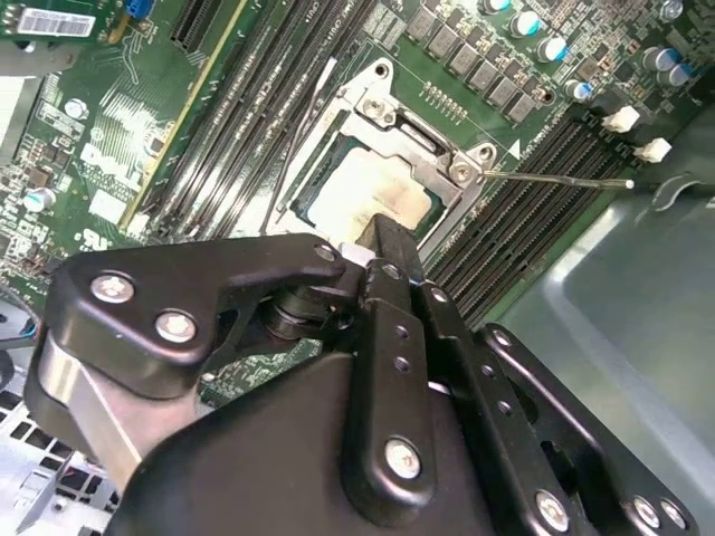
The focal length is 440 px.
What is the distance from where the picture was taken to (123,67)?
17.4cm

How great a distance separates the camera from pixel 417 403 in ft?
0.246

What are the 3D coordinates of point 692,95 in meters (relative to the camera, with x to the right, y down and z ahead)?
(0.142, -0.072, 0.185)

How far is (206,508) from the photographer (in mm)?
51

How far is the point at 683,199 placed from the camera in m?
0.176

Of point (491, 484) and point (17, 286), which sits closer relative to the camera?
point (491, 484)

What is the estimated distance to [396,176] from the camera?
0.189 meters

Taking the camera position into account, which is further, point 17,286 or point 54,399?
point 17,286

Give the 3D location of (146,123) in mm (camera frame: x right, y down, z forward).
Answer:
(-88, -60, 184)

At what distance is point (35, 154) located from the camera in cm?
18.7

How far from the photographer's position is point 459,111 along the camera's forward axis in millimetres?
185

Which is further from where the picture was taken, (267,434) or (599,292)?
(599,292)

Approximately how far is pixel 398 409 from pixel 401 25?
154 millimetres

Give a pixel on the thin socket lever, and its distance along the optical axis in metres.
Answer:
(559, 178), 0.195 metres

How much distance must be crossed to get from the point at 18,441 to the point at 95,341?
23.9cm

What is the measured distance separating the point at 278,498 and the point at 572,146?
18.7cm

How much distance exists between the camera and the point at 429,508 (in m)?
0.064

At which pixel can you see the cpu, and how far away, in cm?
(369,193), 19.1 cm

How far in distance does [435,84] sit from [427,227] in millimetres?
61
